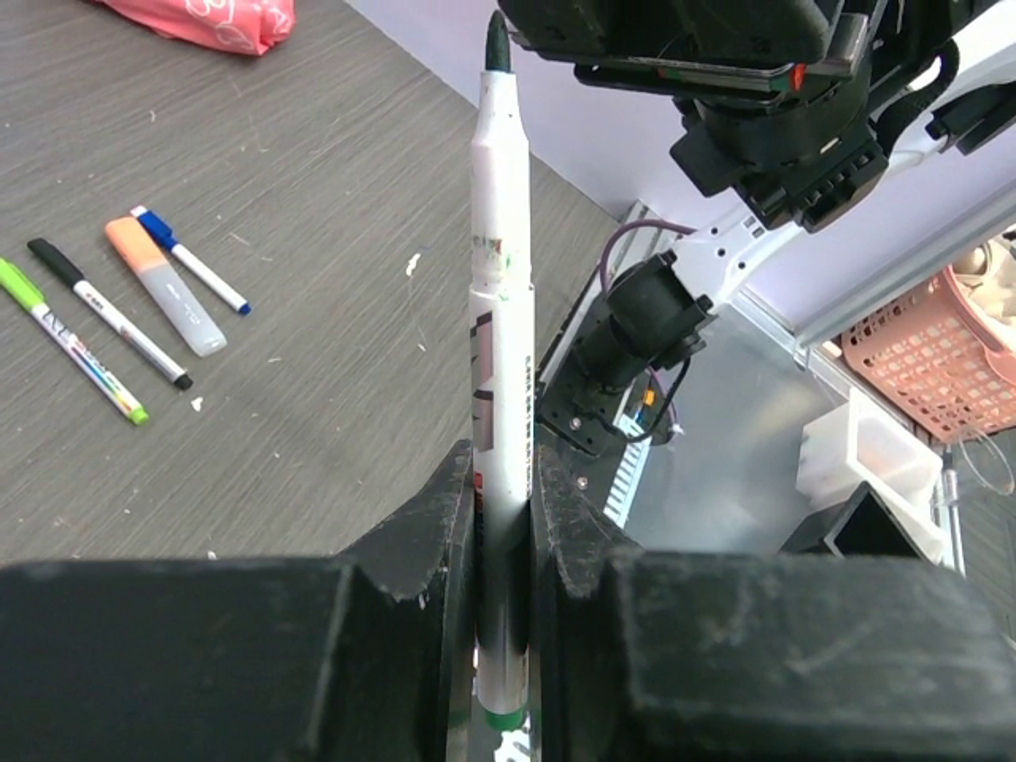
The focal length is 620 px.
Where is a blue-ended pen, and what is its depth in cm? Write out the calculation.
Pixel: (156, 229)
Edge pixels: (136, 208), (246, 314)
Size in the image = sqrt((246 - 136)^2 + (314 - 208)^2) = 153 px
Real size: about 11.0 cm
Depth = focal length * real size / size in the image = 620 * 11.0 / 153 = 44.6 cm
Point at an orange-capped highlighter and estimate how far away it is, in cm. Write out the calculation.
Pixel: (124, 230)
Edge pixels: (116, 221), (214, 351)
Size in the image = sqrt((214 - 116)^2 + (351 - 221)^2) = 163 px
Real size: about 11.7 cm
Depth = focal length * real size / size in the image = 620 * 11.7 / 163 = 44.5 cm
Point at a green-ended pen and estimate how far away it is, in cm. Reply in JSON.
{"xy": [16, 284], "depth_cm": 39.1}
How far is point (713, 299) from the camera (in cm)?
48.6
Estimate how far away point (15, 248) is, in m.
0.410
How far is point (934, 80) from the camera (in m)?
0.259
